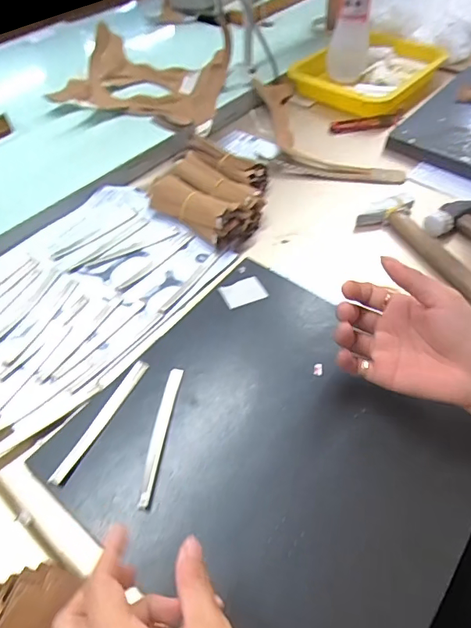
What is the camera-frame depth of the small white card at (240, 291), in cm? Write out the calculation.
Edges: (223, 299), (263, 286)
Physical span across the view: about 4.5 cm
Apparent span = sqrt((263 - 223)^2 + (299 - 286)^2) = 42 px
Focal length: about 450 px
Distance = focal length * physical span / apparent span = 450 * 4.5 / 42 = 48.2 cm
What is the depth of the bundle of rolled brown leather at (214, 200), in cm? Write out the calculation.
Edges: (159, 176), (253, 235)
Physical span across the view: about 14.4 cm
Apparent span = sqrt((253 - 159)^2 + (235 - 176)^2) = 111 px
Distance = focal length * physical span / apparent span = 450 * 14.4 / 111 = 58.4 cm
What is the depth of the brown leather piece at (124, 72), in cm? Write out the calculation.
Edges: (46, 94), (218, 97)
Physical span across the view: about 27.3 cm
Apparent span = sqrt((218 - 46)^2 + (97 - 94)^2) = 172 px
Distance = focal length * physical span / apparent span = 450 * 27.3 / 172 = 71.4 cm
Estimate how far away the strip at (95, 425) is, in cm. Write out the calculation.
Edges: (145, 362), (53, 485)
Physical span across the view: about 13.2 cm
Apparent span = sqrt((145 - 53)^2 + (485 - 362)^2) = 154 px
Distance = focal length * physical span / apparent span = 450 * 13.2 / 154 = 38.6 cm
